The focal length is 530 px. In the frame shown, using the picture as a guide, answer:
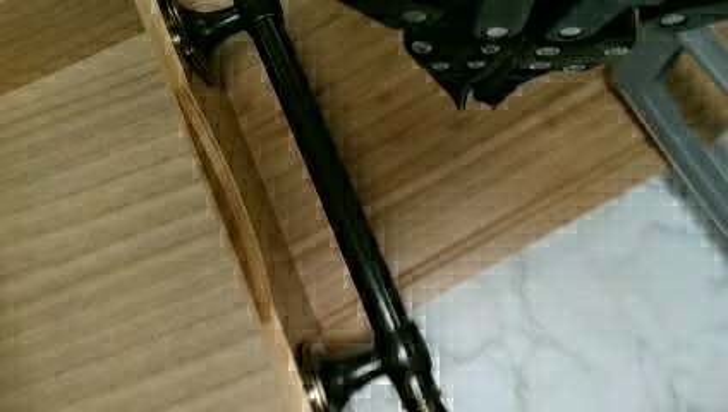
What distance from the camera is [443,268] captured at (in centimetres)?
35.3

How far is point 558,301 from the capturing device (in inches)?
14.01

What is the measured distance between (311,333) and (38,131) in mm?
248

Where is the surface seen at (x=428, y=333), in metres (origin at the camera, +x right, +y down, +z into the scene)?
(0.038, 0.090, 0.358)

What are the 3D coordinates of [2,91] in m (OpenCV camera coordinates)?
(-0.266, -0.078, 0.381)

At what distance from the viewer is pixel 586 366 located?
0.349 metres

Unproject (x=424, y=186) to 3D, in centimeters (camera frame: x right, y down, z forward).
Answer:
(3.6, -1.0, 36.2)

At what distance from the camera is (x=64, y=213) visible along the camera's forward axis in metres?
0.374

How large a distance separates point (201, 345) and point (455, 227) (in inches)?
7.36

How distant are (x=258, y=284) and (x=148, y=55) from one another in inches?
8.32

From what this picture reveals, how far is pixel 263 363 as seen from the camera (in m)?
0.350

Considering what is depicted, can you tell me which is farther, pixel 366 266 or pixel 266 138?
pixel 266 138

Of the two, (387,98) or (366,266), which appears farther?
(387,98)

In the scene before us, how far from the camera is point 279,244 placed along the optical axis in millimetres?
340

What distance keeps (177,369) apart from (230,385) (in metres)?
0.037

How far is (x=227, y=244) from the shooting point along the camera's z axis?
0.278m

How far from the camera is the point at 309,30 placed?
1.268 feet

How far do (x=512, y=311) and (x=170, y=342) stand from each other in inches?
9.04

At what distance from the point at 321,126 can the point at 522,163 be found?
0.458 feet

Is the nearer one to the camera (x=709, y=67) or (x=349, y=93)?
(x=709, y=67)

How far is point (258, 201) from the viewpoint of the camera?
334 mm
